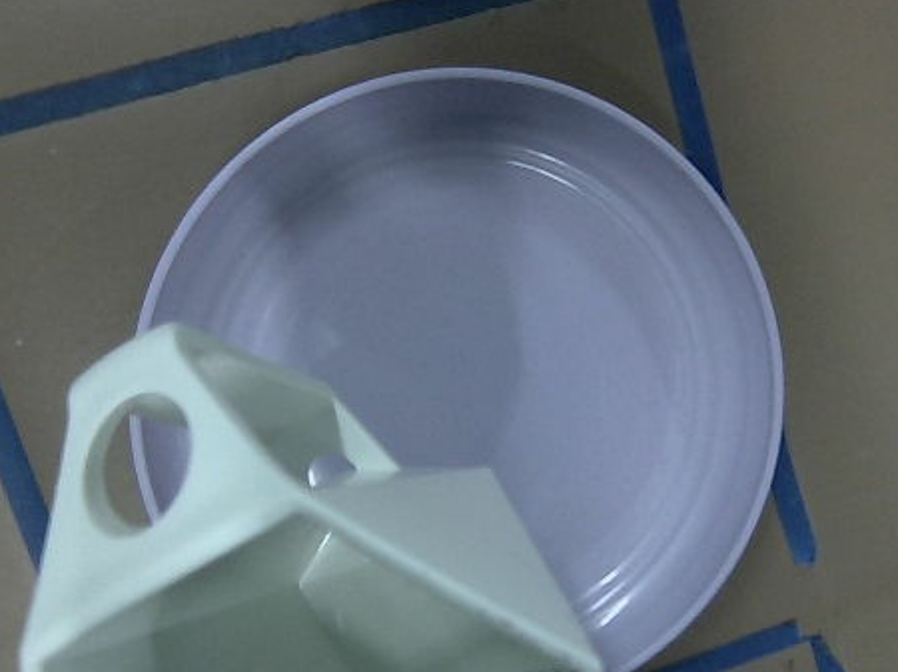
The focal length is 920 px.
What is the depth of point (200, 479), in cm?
16.2
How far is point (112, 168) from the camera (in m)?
0.270
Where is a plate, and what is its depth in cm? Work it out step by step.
Location: (477, 250)
Endpoints: (264, 134), (764, 498)
Size in pixels = sqrt((764 - 264)^2 + (498 - 134)^2) = 618 px
True size: about 18.7 cm
Depth = focal length * true size / size in pixels = 920 * 18.7 / 618 = 27.8 cm
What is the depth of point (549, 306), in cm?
28.8
